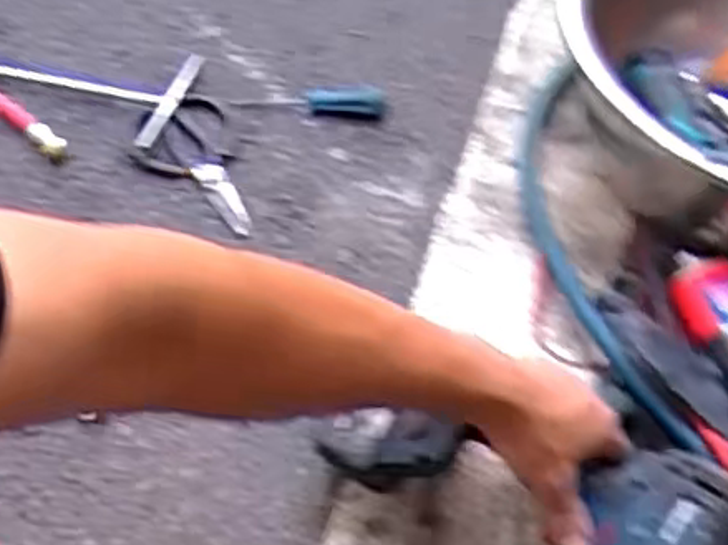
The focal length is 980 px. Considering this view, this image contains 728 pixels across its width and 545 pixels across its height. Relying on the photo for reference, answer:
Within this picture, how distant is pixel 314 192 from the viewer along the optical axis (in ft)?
2.797

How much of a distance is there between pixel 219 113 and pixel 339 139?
11.6 cm

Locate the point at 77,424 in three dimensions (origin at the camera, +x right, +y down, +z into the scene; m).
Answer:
(-0.206, 0.110, 0.697)

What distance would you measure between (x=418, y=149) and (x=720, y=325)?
313mm

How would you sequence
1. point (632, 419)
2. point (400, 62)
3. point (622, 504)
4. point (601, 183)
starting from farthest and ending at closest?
point (400, 62), point (601, 183), point (632, 419), point (622, 504)

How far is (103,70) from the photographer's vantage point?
3.187 ft

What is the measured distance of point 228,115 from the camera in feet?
2.969

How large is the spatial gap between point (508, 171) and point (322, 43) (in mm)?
244

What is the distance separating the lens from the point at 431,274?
817 mm

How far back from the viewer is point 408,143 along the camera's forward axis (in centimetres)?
90.1

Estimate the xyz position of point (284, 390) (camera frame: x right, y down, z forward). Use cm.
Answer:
(-3.6, 5.3, 44.1)

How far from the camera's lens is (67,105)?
2.977ft

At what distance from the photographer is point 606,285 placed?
31.24 inches

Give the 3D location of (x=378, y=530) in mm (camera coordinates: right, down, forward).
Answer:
(10, 173, 663)

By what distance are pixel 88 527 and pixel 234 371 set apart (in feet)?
1.003

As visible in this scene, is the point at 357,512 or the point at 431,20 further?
the point at 431,20

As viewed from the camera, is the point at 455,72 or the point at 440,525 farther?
the point at 455,72

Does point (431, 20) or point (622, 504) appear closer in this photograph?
point (622, 504)

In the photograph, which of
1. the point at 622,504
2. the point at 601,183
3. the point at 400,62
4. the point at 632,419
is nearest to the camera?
the point at 622,504

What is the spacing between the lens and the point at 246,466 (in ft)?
2.269

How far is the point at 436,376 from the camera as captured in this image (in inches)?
19.87

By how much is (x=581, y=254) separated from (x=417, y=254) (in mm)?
149

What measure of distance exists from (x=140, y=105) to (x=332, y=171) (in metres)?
0.193
